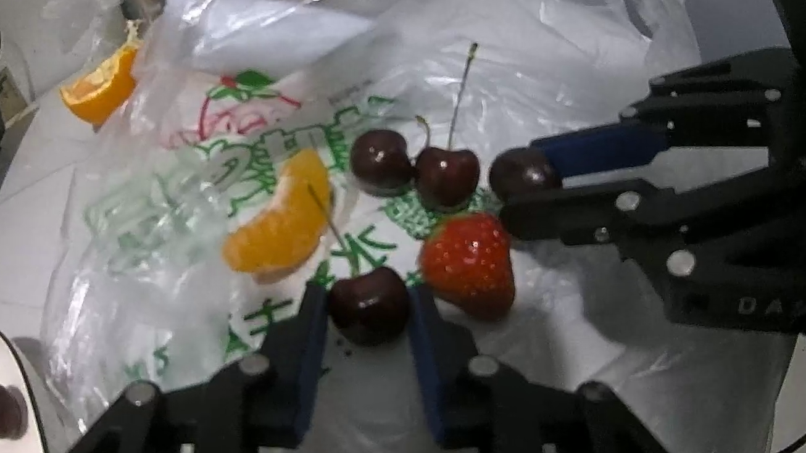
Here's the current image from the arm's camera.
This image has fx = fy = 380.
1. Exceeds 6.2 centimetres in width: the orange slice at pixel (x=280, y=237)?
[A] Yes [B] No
[B]
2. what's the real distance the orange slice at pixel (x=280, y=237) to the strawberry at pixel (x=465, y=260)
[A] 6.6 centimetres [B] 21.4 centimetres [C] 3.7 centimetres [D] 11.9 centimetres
[A]
